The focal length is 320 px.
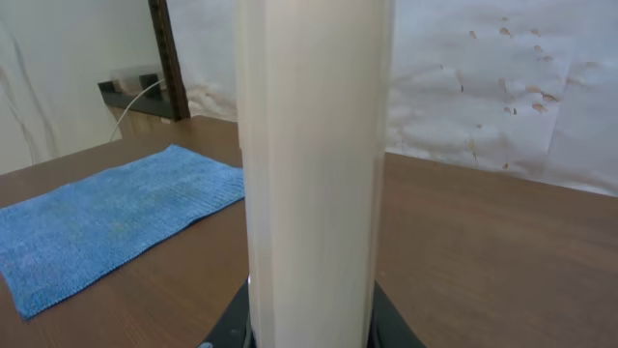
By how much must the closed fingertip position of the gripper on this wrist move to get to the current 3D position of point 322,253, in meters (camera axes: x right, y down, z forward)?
(0.002, -0.017, -0.046)

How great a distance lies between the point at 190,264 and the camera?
32.7 centimetres

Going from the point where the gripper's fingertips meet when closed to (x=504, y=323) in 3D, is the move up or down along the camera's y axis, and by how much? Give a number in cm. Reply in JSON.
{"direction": "down", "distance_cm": 7.9}

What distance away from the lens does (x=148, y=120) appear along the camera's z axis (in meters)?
1.218

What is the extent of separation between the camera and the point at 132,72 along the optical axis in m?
1.377

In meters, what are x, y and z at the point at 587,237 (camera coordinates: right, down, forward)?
(0.274, 0.060, 0.307)

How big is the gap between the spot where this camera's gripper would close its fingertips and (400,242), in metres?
0.251

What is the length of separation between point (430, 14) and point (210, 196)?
0.389 meters

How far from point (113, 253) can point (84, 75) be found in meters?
1.334

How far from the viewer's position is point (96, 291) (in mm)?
304

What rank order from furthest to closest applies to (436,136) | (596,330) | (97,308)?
1. (436,136)
2. (97,308)
3. (596,330)

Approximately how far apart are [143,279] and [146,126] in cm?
109.5

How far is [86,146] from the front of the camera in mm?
1403

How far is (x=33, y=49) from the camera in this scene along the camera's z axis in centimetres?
119.4

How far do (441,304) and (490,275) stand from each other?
6.0cm

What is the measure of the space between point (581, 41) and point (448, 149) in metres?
0.188

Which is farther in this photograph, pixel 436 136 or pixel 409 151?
pixel 409 151

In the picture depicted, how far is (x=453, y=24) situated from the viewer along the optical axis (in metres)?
0.408

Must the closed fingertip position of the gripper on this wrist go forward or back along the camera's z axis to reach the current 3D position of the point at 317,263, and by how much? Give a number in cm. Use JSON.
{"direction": "back", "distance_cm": 4.5}

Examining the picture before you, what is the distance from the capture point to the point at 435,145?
48.0cm

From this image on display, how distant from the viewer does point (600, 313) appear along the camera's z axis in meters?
0.234

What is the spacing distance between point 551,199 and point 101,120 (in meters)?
1.642

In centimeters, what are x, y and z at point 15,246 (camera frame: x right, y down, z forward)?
(-35.4, 8.5, 38.2)

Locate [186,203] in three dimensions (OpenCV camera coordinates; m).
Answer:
(-0.166, 0.038, 0.436)

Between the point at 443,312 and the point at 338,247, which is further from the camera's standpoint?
the point at 443,312

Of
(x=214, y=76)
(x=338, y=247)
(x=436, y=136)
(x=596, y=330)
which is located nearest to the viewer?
(x=338, y=247)

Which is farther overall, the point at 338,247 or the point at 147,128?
the point at 147,128
